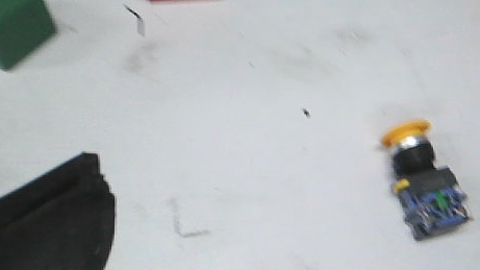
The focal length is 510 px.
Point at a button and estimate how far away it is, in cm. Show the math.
Location: (426, 181)
Edges: (400, 124), (445, 231)
Span in pixels = sqrt((445 - 400)^2 + (231 - 124)^2) = 116 px
Real span ≈ 7.6 cm
Depth = focal length * real span / span in pixels = 510 * 7.6 / 116 = 33.4 cm
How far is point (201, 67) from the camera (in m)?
0.40
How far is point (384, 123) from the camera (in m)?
0.39
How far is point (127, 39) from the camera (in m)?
0.41
